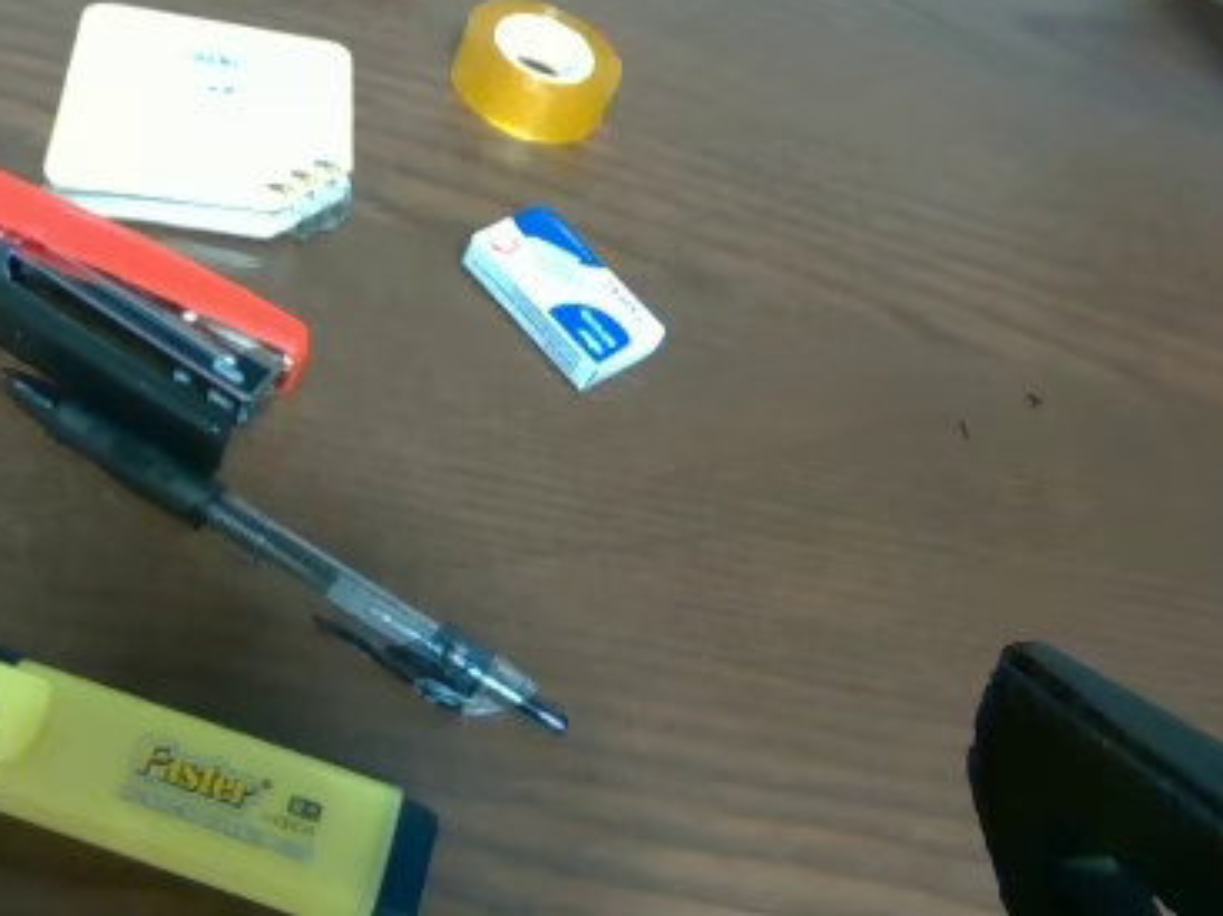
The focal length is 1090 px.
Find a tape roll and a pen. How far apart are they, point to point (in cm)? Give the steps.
Tape roll: at (539, 68), depth: about 36.2 cm
Pen: at (436, 660), depth: about 22.7 cm
Offset across the image: about 15.7 cm
Depth offset = 36.2 - 22.7 = 13.5 cm
Distance = sqrt(offset across the image^2 + depth offset^2) = sqrt(15.7^2 + 13.5^2) = 20.7 cm
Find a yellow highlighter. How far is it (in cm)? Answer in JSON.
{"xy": [212, 804], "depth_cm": 19.1}
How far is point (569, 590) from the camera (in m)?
0.257
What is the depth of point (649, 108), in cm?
39.7
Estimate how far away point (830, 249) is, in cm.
37.6
